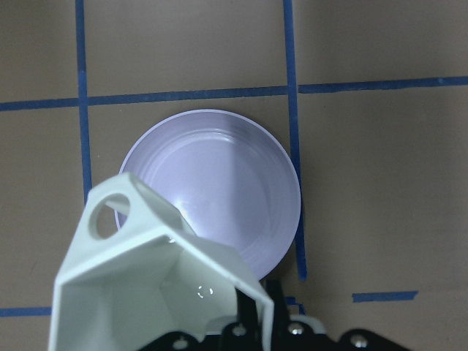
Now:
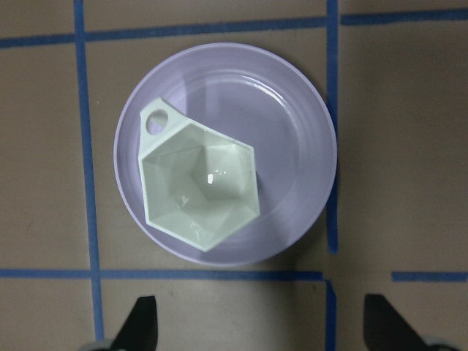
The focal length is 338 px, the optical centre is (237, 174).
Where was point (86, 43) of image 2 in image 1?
[88, 106]
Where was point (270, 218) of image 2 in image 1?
[247, 252]
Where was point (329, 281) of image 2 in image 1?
[301, 305]
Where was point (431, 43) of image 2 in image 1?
[370, 106]
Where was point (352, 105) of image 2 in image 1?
[311, 156]
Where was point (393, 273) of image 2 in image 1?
[353, 295]
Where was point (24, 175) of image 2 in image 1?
[29, 221]
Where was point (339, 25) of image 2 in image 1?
[298, 93]
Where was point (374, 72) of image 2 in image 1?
[327, 129]
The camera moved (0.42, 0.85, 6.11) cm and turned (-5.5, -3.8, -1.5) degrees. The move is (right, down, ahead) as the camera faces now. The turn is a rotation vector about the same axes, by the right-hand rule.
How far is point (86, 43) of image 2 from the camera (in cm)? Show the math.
In image 1: (88, 106)
Lens distortion: small
Corrected for the turn = (88, 106) rotated by (5.5, 3.8, 1.5) degrees = (113, 70)
Disparity in x = 113 - 86 = 27 px
Pixels from centre = 113 - 237 = -124 px
Depth = (focal length * move right - pixels from centre * move ahead) / disparity = (338 * 0.42 - (-124) * 6.11) / 27 = (141.96 - (-757.64)) / 27 = 899.6 / 27 = 33.3 cm
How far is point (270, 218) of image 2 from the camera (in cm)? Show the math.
In image 1: (247, 252)
Lens distortion: small
Corrected for the turn = (247, 252) rotated by (5.5, 3.8, 1.5) degrees = (268, 219)
Disparity in x = 268 - 270 = -2 px, too small to triangulate
Estimated depth ~ 31.9 cm
